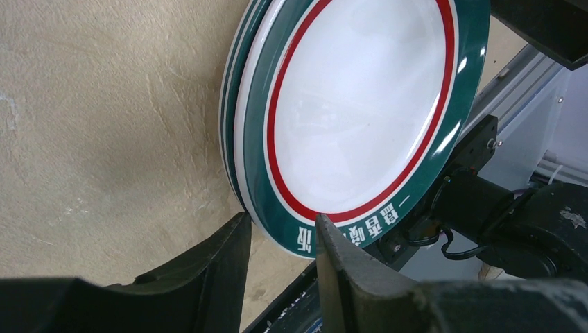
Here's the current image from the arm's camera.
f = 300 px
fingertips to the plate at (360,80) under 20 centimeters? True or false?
True.
